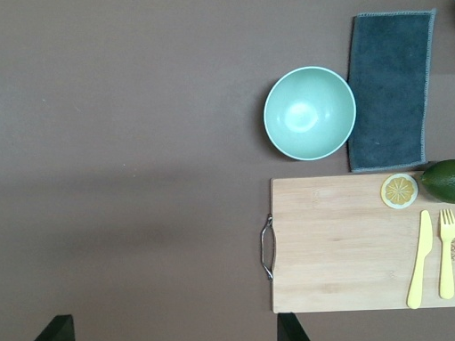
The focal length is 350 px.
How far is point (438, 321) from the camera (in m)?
0.60
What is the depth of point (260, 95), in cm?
54.4
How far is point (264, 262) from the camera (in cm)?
58.9
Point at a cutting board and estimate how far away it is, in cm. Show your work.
Location: (346, 247)
Edge pixels: (369, 173), (374, 309)
Apparent size = sqrt((374 - 369)**2 + (309 - 173)**2) = 136 px
Real size ~ 23.9 cm
Depth = focal length * real size / apparent size = 350 * 23.9 / 136 = 61.5 cm
